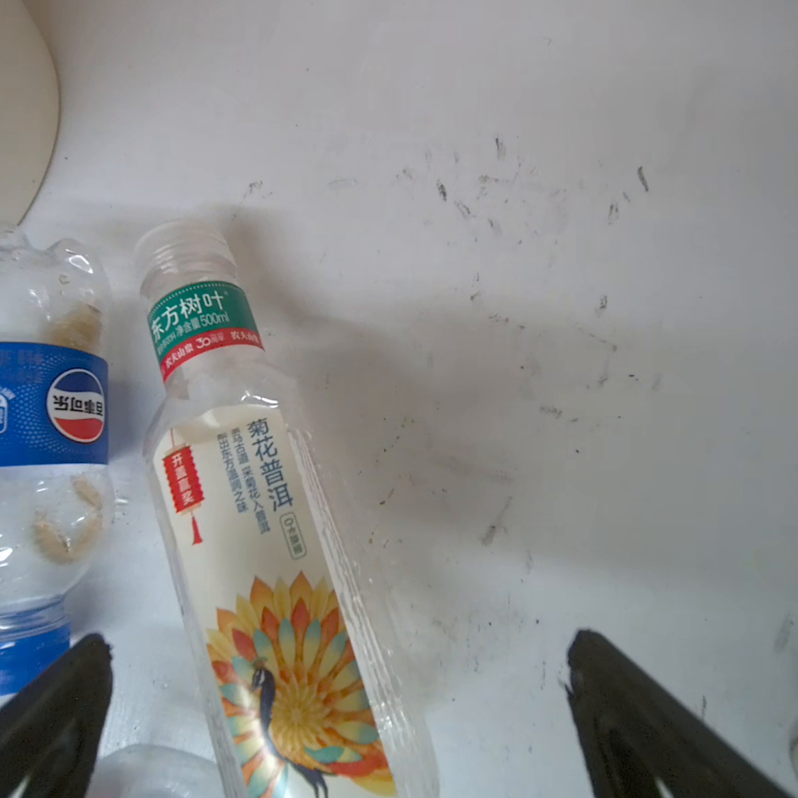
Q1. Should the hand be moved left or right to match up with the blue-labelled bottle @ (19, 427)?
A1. Left

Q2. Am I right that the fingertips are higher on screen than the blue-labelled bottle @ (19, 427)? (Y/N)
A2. N

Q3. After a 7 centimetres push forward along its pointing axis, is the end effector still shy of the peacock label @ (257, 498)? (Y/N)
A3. N

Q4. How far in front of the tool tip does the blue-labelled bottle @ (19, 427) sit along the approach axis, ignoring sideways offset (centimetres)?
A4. 7.3 centimetres

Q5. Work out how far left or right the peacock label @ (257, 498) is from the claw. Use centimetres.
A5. Left 2.4 centimetres

